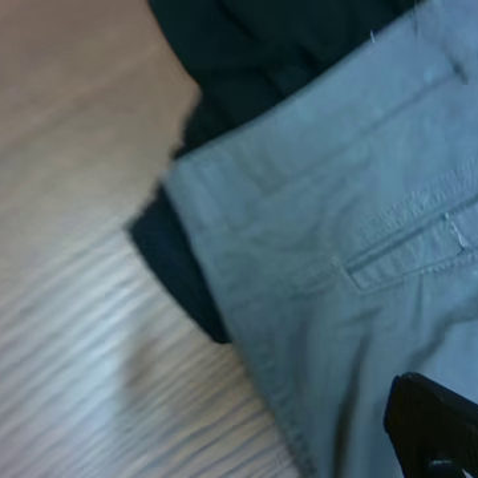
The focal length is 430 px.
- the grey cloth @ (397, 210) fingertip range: 19 centimetres.
